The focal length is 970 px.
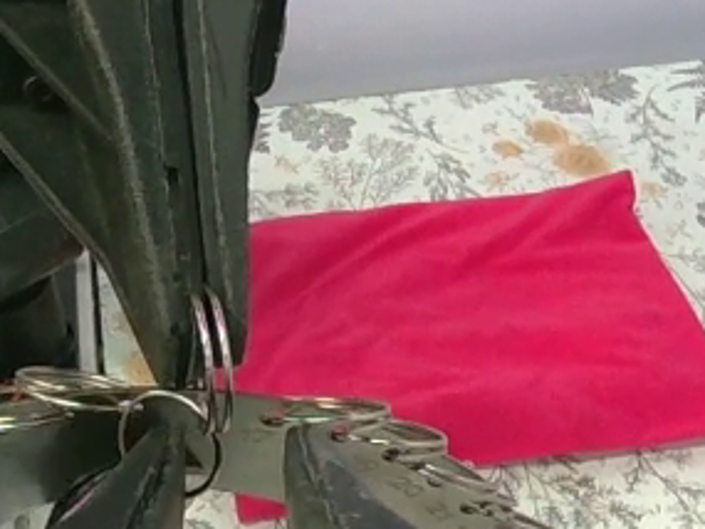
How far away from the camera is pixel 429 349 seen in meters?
0.57

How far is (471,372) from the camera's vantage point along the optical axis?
0.55 m

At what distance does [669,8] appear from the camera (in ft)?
2.90

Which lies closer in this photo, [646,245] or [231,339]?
[231,339]

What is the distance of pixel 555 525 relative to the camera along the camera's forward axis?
1.665ft

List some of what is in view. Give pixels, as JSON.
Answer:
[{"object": "held ring", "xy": [213, 339]}]

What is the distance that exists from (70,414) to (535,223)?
20.84 inches

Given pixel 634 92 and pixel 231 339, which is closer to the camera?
pixel 231 339

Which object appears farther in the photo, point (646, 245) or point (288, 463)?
point (646, 245)

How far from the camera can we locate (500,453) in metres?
0.53

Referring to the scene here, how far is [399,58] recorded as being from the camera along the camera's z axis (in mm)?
852

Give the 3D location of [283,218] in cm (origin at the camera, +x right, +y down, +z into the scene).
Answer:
(-4.7, -3.0, 64.3)

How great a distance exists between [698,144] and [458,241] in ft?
0.76

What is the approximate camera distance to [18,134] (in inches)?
7.02

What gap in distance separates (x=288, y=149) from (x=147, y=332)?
0.59 meters

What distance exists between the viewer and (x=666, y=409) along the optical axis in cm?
54.6

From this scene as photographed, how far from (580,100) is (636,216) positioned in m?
0.16

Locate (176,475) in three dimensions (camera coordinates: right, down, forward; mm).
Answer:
(-23, 27, 122)
